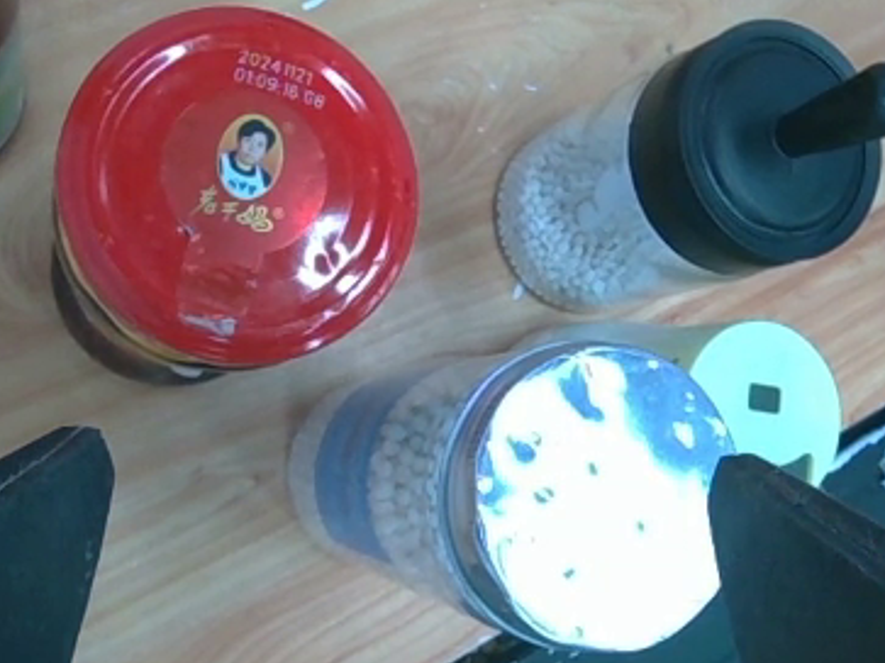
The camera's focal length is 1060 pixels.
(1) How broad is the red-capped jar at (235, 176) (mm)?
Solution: 64 millimeters.
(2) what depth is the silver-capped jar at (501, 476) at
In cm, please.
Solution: 18.6 centimeters.
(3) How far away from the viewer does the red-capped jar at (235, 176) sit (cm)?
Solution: 18.7 centimeters.
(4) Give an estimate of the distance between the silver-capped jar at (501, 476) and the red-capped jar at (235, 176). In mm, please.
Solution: 71 millimeters.
